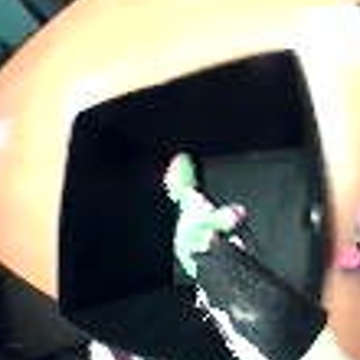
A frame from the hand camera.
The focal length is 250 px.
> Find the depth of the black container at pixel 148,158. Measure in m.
0.456 meters
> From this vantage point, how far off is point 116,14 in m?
0.816 meters
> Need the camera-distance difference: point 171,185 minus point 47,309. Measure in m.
-1.501 meters
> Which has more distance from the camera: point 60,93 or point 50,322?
point 50,322
